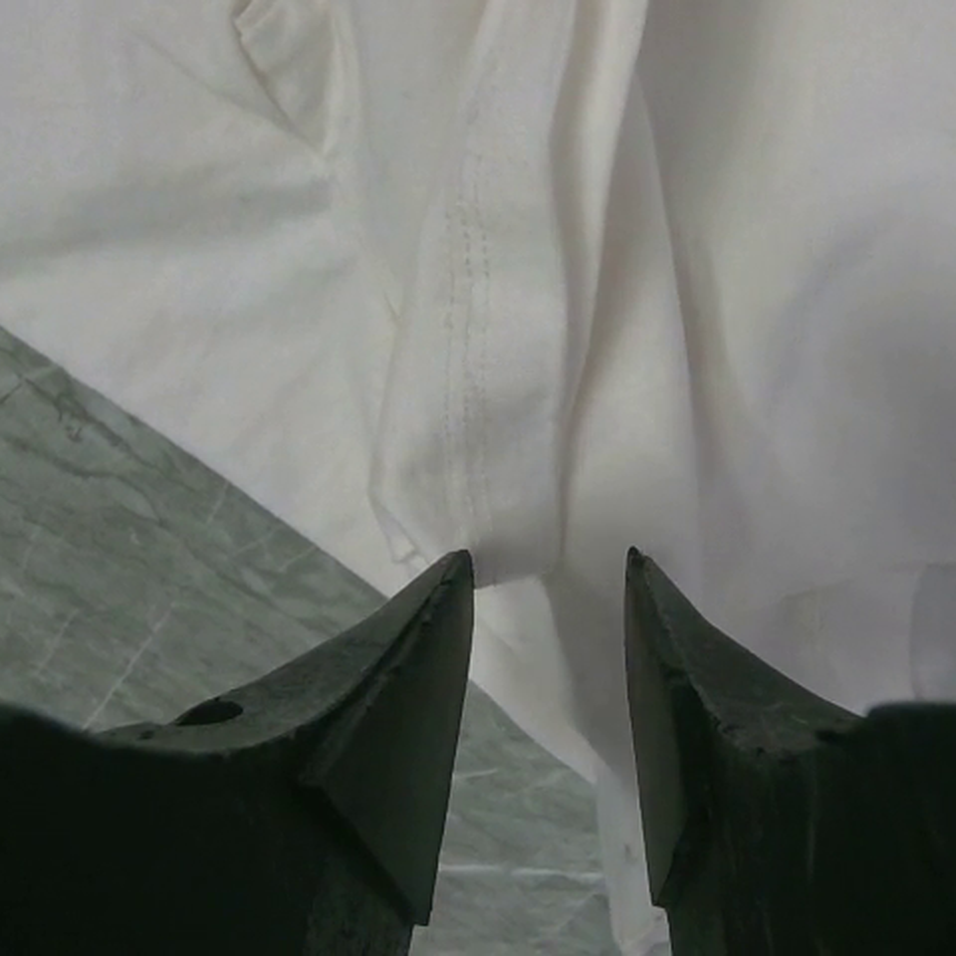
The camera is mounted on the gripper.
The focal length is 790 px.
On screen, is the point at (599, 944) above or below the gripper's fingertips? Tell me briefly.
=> In the photo, the point at (599, 944) is below the gripper's fingertips.
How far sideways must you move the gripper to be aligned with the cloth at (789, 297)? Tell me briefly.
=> 4.8 cm to the right, roughly.
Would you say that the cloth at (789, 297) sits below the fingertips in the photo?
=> No.
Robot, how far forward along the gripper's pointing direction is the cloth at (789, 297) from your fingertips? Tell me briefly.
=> About 4.6 cm.
